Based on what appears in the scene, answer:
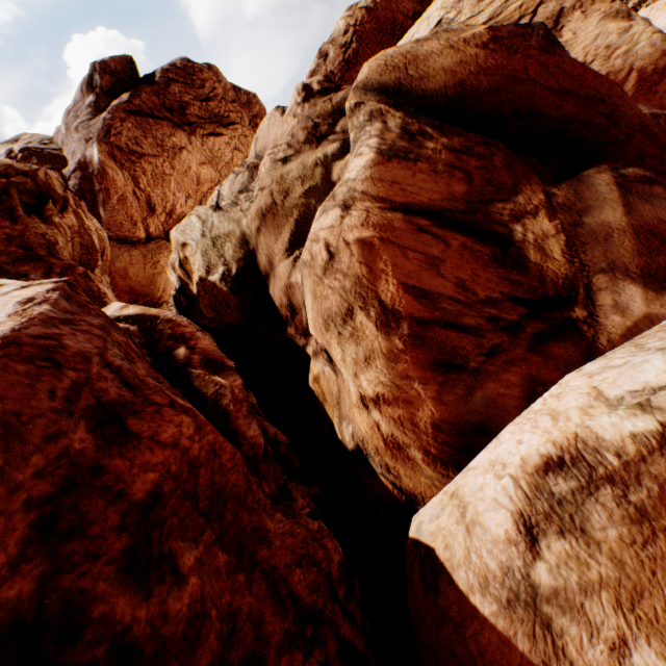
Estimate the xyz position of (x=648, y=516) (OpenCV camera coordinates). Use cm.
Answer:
(237, 138, 250)

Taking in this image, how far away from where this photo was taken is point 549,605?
2598 millimetres

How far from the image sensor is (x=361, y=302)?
206 inches

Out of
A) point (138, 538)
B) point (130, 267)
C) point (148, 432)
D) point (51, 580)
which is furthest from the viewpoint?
point (130, 267)

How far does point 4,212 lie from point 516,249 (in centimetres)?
1180

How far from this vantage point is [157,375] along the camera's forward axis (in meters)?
3.83

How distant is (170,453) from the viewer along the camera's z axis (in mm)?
2885

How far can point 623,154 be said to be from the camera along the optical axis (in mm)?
6664

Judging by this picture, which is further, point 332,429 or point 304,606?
point 332,429

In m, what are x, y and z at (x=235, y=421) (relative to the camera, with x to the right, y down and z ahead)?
(-1.41, 1.29, 4.82)

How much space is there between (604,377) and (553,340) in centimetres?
264

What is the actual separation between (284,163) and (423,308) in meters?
6.90

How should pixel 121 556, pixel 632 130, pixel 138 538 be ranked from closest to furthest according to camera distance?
1. pixel 121 556
2. pixel 138 538
3. pixel 632 130

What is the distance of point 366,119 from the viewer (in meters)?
7.29

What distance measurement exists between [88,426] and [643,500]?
4147 mm

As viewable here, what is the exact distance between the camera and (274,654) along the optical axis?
306 centimetres

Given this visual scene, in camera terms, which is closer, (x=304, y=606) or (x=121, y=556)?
(x=121, y=556)

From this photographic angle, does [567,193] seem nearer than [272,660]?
No

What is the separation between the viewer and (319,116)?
10211 millimetres

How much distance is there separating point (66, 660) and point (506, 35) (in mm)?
10766

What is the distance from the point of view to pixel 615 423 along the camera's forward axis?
2664 millimetres

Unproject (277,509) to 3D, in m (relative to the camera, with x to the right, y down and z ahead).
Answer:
(-0.84, 2.67, 5.04)

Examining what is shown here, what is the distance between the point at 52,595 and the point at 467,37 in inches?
408
